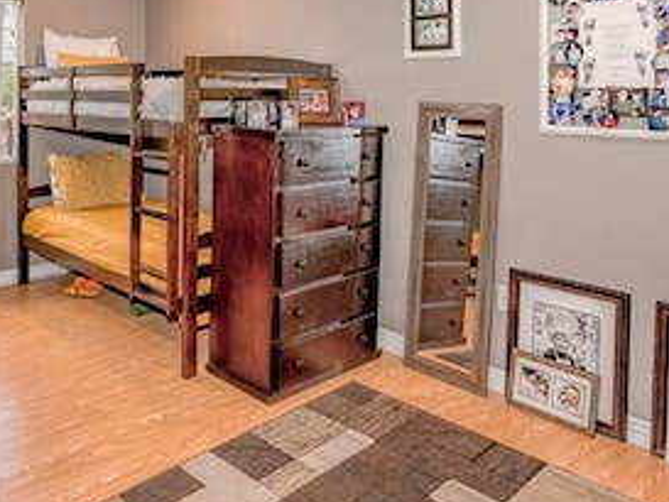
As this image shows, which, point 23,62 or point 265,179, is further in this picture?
point 23,62

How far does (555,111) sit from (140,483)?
2.25 m

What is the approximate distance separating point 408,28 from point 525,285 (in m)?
1.37

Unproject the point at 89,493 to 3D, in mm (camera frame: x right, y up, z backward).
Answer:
(-872, -838, -2410)

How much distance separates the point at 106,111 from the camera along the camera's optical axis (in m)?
3.73

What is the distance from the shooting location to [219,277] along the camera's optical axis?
3.35 m

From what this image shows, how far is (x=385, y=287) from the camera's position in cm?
382

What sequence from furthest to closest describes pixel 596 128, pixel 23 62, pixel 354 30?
pixel 23 62 → pixel 354 30 → pixel 596 128

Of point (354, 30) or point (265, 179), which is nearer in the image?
point (265, 179)

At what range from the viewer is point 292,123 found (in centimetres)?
334

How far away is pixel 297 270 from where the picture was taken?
126 inches

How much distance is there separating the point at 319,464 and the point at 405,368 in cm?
104

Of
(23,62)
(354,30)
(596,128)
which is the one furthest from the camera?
(23,62)

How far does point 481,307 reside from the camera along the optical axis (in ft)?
11.2

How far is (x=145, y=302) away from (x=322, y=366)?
3.35ft

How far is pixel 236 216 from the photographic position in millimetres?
3202

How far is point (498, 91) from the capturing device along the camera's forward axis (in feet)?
10.5

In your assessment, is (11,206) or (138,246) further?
(11,206)

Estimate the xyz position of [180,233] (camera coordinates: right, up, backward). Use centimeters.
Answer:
(-80, 10, -339)

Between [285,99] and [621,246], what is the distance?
172cm

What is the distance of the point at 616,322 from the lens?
3.06 metres

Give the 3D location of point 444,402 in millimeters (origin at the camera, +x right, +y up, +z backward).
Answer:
(466, -662, -3338)

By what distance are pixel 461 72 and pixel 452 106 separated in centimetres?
17
